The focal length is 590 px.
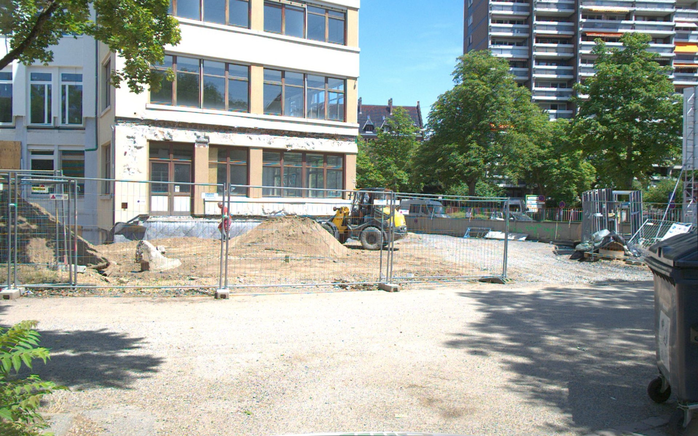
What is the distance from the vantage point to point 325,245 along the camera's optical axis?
71.1ft

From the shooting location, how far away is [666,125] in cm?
3173

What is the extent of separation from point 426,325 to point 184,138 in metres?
23.3

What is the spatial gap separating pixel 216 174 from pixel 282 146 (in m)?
3.85

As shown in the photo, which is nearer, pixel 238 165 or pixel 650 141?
pixel 238 165

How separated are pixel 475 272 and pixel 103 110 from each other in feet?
77.3

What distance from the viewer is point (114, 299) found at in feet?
34.0

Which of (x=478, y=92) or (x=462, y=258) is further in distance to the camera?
(x=478, y=92)

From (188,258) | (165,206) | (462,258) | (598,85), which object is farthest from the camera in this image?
(598,85)

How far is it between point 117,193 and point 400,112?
1191 inches

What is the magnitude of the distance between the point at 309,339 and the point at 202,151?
23.9 meters

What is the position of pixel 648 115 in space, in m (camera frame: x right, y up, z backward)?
(15.68, 5.03, -31.39)

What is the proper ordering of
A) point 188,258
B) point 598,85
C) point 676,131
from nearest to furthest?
point 188,258, point 676,131, point 598,85

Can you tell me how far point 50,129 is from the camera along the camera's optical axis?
3285 cm

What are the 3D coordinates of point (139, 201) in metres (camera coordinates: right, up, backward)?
(-10.34, 0.58, -28.19)

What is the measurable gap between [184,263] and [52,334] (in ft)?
28.5

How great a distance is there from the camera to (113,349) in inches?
263

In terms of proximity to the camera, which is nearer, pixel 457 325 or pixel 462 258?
pixel 457 325

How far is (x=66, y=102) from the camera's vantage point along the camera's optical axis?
3959 cm

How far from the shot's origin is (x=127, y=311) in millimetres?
9190

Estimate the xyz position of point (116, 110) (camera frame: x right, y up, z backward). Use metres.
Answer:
(-11.22, 4.68, -27.59)

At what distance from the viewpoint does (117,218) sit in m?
27.7

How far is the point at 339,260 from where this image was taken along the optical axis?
1841cm
